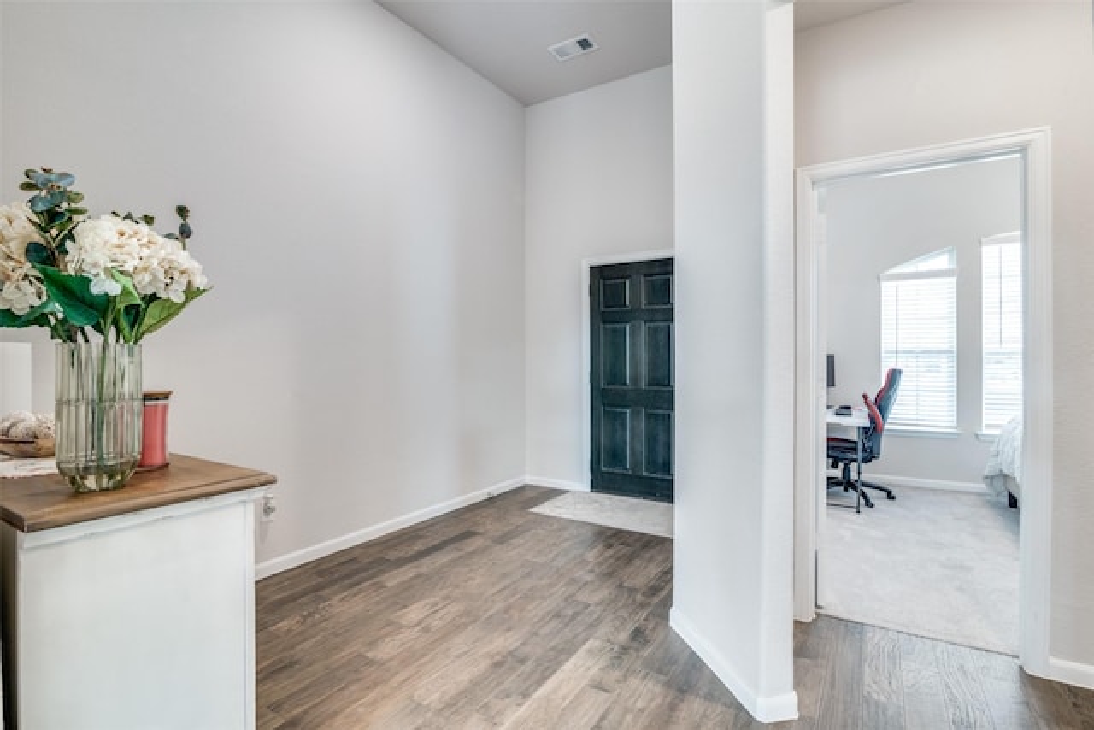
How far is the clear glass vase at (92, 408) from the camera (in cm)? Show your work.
Edge pixels: (98, 340), (98, 492)
Physical size ≈ 33.6 cm
Size in pixels = 492 - 340 = 152 px
Focal length ≈ 520 px
Distance from the camera = focal length · physical size / size in pixels = 520 · 33.6 / 152 = 114.9 cm
